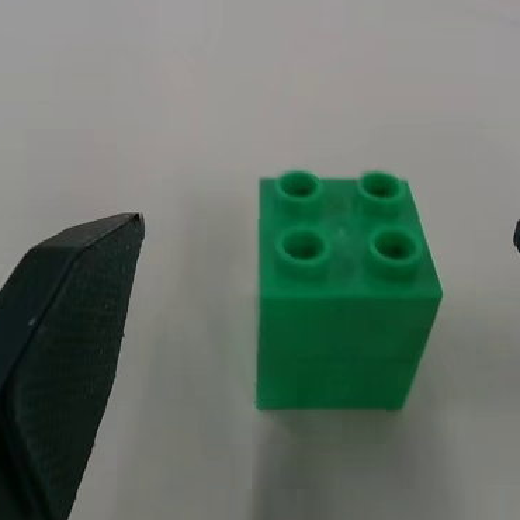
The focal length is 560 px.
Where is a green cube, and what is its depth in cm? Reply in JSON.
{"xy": [342, 290], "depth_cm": 9.3}
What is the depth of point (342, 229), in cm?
10.2
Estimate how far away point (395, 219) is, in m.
0.101
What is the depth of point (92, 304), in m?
0.076
